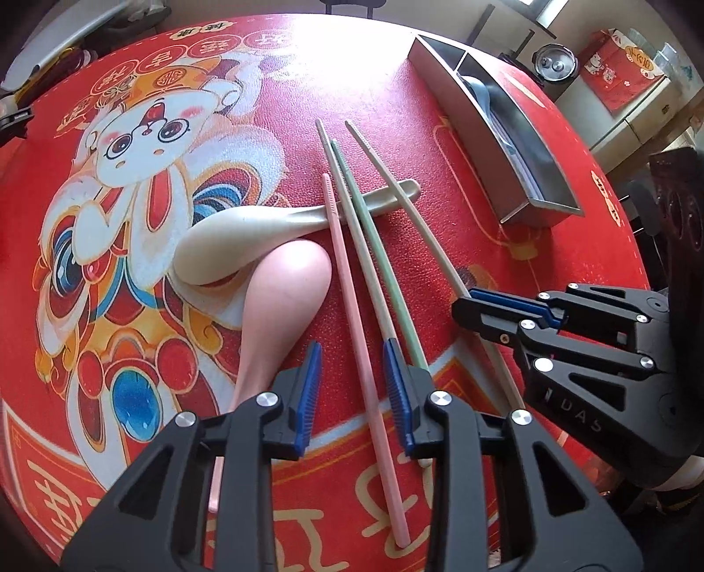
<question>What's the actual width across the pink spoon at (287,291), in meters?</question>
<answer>0.027 meters.</answer>
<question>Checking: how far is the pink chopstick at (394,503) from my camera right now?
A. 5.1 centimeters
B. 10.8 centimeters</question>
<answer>B</answer>
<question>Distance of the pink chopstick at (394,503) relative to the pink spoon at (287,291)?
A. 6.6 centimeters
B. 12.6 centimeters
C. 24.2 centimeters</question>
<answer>B</answer>
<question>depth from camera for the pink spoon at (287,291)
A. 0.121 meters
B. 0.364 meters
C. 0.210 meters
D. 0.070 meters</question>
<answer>A</answer>
